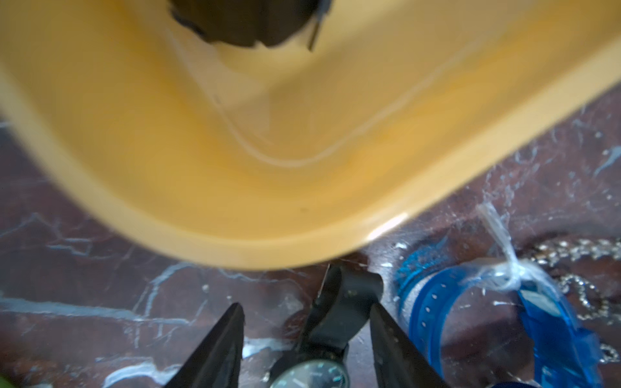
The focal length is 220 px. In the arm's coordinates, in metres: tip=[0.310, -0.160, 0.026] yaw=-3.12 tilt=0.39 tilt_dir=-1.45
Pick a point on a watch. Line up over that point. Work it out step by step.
Watch: pixel (309, 367)
Spot straight below the gripper: (310, 296)
Gap right in the picture: about 0.000 m
Gap up in the picture: about -0.021 m
Picture right, in the arm's axes = (cos(yaw), sin(yaw)) = (cos(-3.12), sin(-3.12)) = (-1.000, -0.022)
Picture up, in the arm's axes = (-sin(yaw), cos(yaw)) = (0.022, -1.000)
Move = gap right * picture right + gap up * picture up = 0.000 * (-1.000, -0.022) + (-0.021) * (0.022, -1.000) = (0.000, 0.021) m
Goal = tip + move = (0.310, -0.160) + (0.000, 0.021) = (0.310, -0.139) m
Length of the move = sqrt(0.000^2 + 0.021^2) = 0.021 m
Lined up before moving (within 0.02 m)? 0.021 >= 0.02, so no
